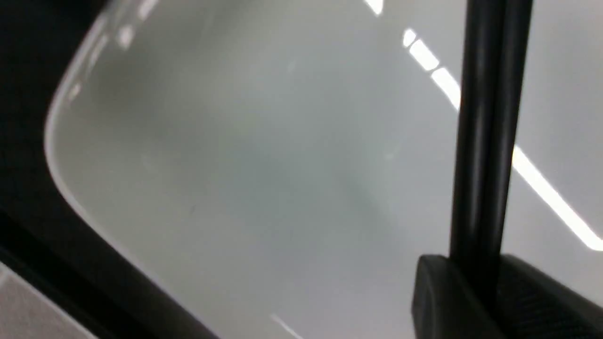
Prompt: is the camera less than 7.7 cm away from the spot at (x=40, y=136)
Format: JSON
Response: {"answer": false}

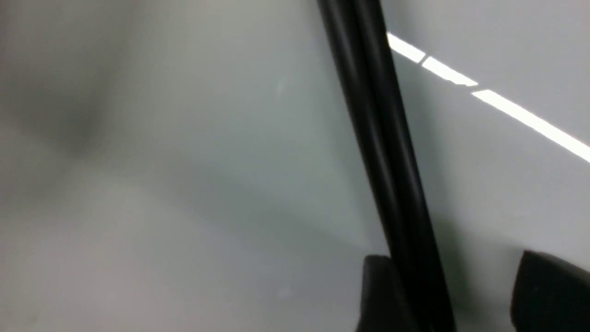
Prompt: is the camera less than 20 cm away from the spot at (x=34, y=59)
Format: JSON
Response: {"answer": true}

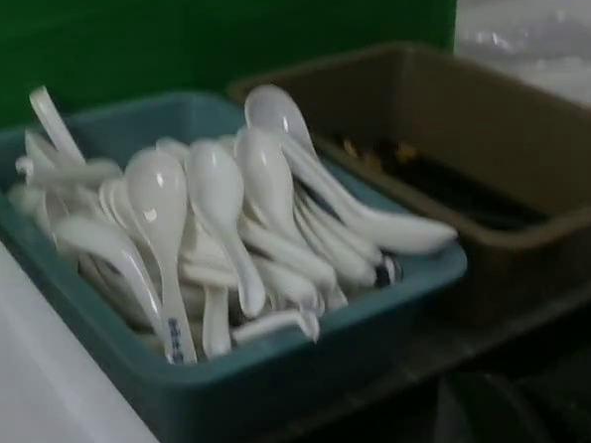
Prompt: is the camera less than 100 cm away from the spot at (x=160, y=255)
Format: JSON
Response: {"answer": true}

